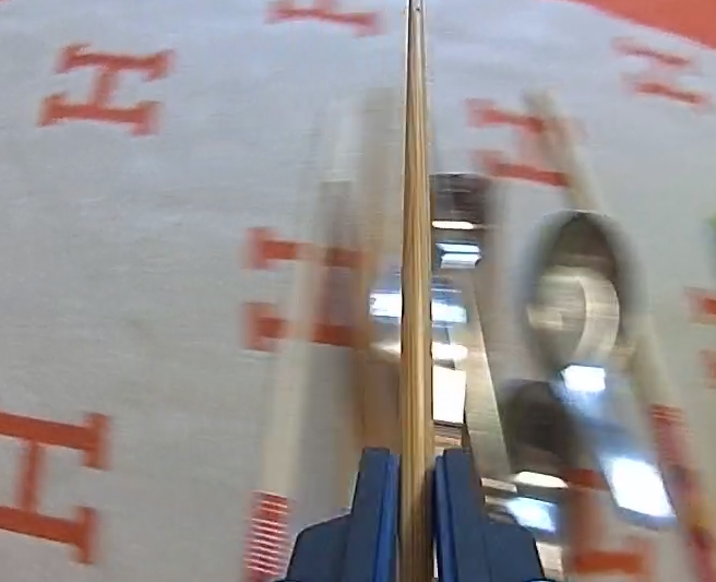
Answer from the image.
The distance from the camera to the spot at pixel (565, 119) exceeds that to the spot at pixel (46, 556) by 11.1 cm.
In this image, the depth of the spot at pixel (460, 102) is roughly 27.2 cm.
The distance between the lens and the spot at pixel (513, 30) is 30.2 cm.
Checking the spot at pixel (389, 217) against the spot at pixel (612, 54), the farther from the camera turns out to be the spot at pixel (612, 54).
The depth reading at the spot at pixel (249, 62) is 26.2 cm.
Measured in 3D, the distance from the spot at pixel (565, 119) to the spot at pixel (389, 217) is 10.3 cm.
